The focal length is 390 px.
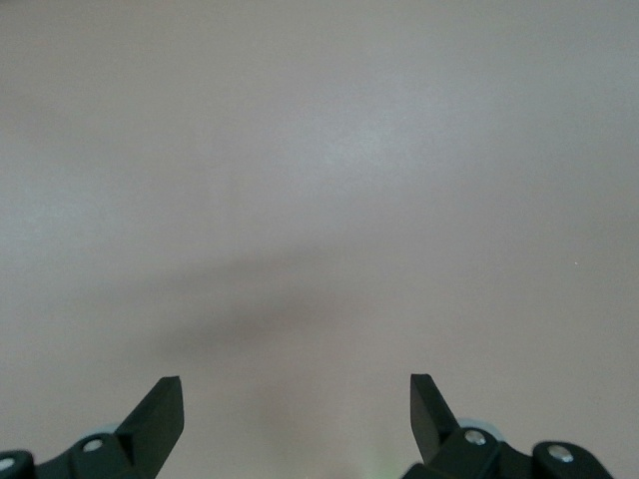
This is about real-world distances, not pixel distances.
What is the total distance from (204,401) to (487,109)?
26.85 inches

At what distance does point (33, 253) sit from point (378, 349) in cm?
60.3

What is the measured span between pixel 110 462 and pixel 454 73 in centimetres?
65.1

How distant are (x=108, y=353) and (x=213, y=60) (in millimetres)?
521

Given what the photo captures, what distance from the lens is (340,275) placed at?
2.113ft

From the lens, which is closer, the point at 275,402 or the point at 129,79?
the point at 129,79

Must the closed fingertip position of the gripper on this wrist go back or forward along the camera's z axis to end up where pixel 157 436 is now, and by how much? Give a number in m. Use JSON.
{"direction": "back", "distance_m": 0.037}

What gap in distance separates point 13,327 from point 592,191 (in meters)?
1.00

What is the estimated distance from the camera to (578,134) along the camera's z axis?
2.010ft

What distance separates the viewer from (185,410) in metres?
0.68

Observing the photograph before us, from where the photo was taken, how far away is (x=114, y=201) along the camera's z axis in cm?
62.8

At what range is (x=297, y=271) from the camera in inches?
25.34

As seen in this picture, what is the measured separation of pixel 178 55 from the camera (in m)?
0.60

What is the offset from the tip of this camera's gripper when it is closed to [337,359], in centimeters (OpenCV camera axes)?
(3.8, 14.4, 50.0)

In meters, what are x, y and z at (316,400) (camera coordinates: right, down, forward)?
(-0.011, 0.280, 0.674)

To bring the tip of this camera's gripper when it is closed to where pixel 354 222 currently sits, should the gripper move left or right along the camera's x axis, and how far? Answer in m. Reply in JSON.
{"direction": "right", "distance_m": 0.064}

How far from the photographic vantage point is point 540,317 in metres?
0.65

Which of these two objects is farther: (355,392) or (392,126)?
(355,392)

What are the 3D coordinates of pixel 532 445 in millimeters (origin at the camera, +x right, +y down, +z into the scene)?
(377, 367, 685)

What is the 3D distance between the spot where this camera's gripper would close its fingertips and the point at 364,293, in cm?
49.2

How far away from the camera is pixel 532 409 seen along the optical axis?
2.220ft

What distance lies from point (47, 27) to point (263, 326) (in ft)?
1.90

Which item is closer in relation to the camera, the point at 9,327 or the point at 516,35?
the point at 516,35

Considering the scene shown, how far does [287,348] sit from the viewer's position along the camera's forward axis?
0.66 meters

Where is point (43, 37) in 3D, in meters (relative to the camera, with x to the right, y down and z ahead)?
(-0.432, -0.316, 0.594)
